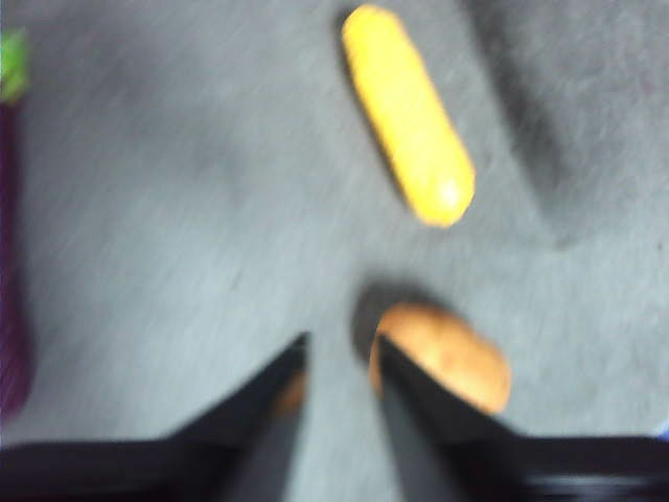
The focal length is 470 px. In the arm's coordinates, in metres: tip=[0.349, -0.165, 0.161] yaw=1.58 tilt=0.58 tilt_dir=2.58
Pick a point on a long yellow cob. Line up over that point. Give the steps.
Long yellow cob: at (429, 157)
Where the gripper would land: (256, 328)
Error right in the image ≈ 0.090 m
Error up in the image ≈ 0.097 m
Image right, in the arm's axes = (cos(yaw), sin(yaw)) = (cos(1.58), sin(1.58)) = (-0.009, 1.000)
Image up, in the arm's axes = (-sin(yaw), cos(yaw)) = (-1.000, -0.009)
Move = error right × image right + error up × image up = 0.090 × (-0.009, 1.000) + 0.097 × (-1.000, -0.009) = (-0.098, 0.089) m
Target = tip + move = (0.349, -0.165) + (-0.098, 0.089) = (0.251, -0.076) m
Distance to move = √((-0.098)² + 0.089²) = 0.132 m
Lined up already (within 0.02 m)? 0.132 ≥ 0.02, so no
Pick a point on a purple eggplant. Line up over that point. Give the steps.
Purple eggplant: at (15, 345)
Where the gripper would land: (256, 328)
Error right in the image ≈ -0.112 m
Error up in the image ≈ -0.004 m
Image right, in the arm's axes = (cos(yaw), sin(yaw)) = (cos(1.58), sin(1.58)) = (-0.009, 1.000)
Image up, in the arm's axes = (-sin(yaw), cos(yaw)) = (-1.000, -0.009)
Move = error right × image right + error up × image up = -0.112 × (-0.009, 1.000) + (-0.004) × (-1.000, -0.009) = (0.005, -0.112) m
Target = tip + move = (0.349, -0.165) + (0.005, -0.112) = (0.354, -0.277) m
Distance to move = √(0.005² + (-0.112)²) = 0.112 m
Lined up already (within 0.02 m)? 0.112 ≥ 0.02, so no
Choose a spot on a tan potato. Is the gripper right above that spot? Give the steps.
Tan potato: at (440, 342)
Where the gripper would land: (256, 328)
Error right in the image ≈ 0.090 m
Error up in the image ≈ -0.007 m
Image right, in the arm's axes = (cos(yaw), sin(yaw)) = (cos(1.58), sin(1.58)) = (-0.009, 1.000)
Image up, in the arm's axes = (-sin(yaw), cos(yaw)) = (-1.000, -0.009)
Move = error right × image right + error up × image up = 0.090 × (-0.009, 1.000) + (-0.007) × (-1.000, -0.009) = (0.006, 0.090) m
Target = tip + move = (0.349, -0.165) + (0.006, 0.090) = (0.355, -0.075) m
Distance to move = √(0.006² + 0.090²) = 0.090 m
Lined up (within 0.02 m)? 0.090 ≥ 0.02, so no
